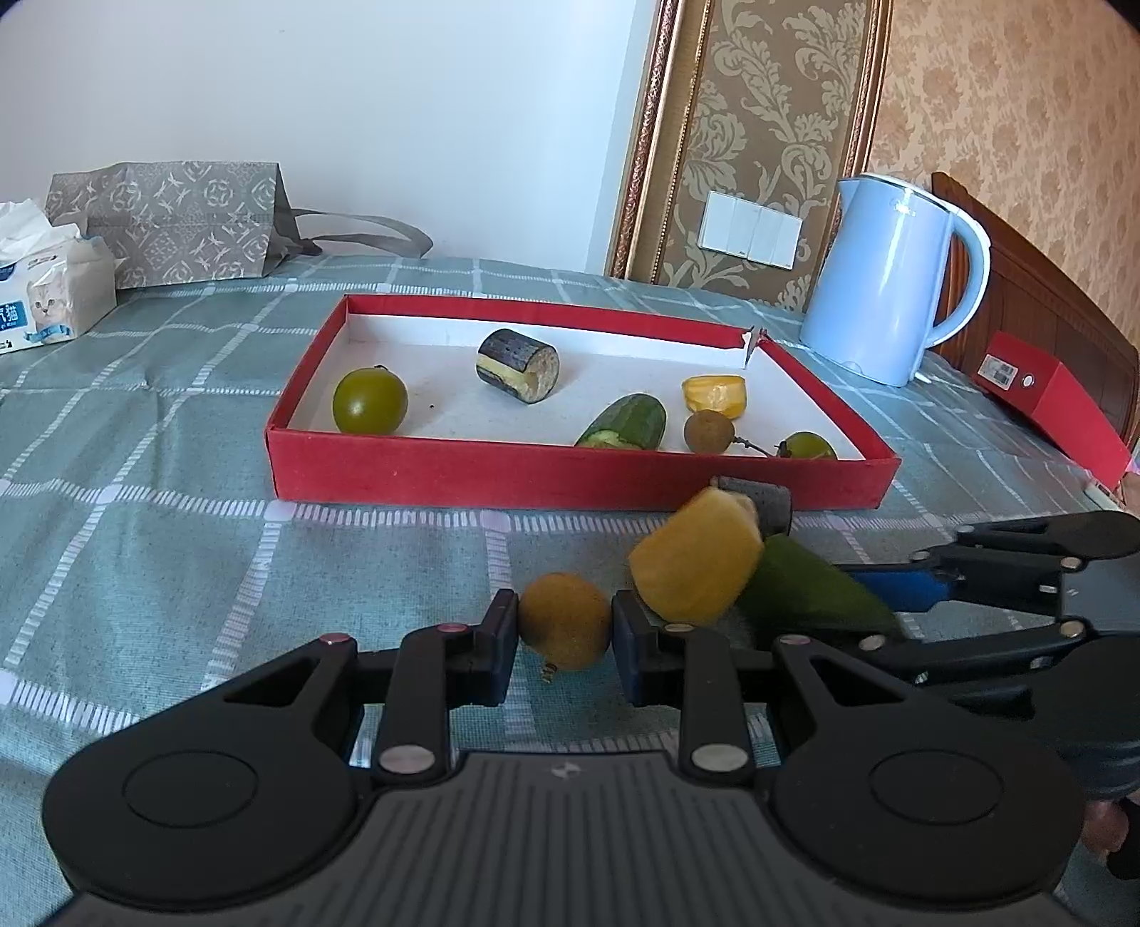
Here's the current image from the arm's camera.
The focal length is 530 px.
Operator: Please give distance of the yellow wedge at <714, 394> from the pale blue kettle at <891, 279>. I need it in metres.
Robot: 0.359 metres.
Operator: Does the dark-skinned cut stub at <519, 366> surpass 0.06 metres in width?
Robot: No.
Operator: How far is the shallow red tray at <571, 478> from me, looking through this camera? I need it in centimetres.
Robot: 21.3 centimetres.
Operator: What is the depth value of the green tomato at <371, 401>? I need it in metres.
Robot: 0.224 metres.
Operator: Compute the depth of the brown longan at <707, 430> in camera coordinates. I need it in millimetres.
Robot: 276 millimetres.
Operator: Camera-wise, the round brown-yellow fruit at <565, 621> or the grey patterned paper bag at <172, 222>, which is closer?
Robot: The round brown-yellow fruit.
